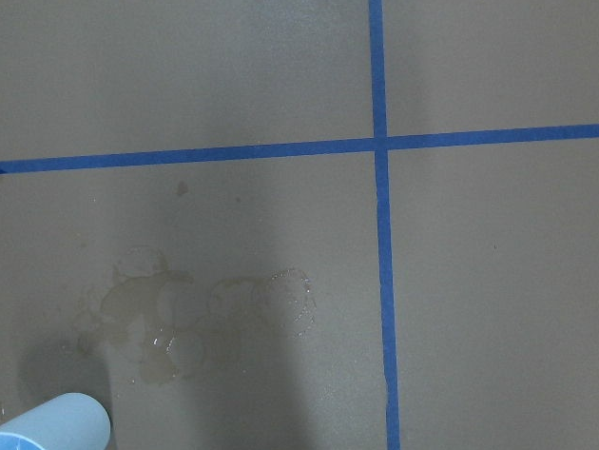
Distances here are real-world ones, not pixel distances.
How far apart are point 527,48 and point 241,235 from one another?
255mm

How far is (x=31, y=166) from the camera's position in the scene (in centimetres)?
34.6

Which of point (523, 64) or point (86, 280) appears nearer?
point (523, 64)

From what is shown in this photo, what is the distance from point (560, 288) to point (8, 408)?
45.0 centimetres

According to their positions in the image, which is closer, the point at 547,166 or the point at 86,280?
the point at 547,166

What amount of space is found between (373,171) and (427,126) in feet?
0.173

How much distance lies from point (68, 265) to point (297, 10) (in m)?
0.266

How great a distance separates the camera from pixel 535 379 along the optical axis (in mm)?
337

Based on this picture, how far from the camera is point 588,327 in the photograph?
1.092ft

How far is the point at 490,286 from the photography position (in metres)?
0.335

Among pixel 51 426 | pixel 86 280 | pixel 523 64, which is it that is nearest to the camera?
pixel 51 426

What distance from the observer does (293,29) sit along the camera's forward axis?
1.083 ft

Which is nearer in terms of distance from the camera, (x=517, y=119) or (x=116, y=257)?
(x=517, y=119)

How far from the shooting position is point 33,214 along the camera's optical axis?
1.143 feet

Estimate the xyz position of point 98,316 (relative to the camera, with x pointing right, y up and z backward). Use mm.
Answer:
(-160, -73, -351)

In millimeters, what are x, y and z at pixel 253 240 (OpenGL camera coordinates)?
(-36, -12, -341)

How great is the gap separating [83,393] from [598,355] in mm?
406

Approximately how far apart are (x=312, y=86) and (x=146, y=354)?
24.7 cm

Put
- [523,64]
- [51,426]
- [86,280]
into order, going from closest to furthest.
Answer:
[51,426]
[523,64]
[86,280]

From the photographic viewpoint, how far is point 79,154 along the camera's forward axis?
344 millimetres

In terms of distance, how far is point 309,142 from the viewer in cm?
33.5

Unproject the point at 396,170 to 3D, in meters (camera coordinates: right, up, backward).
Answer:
(0.073, 0.041, -0.333)

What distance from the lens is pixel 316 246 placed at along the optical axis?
1.113ft
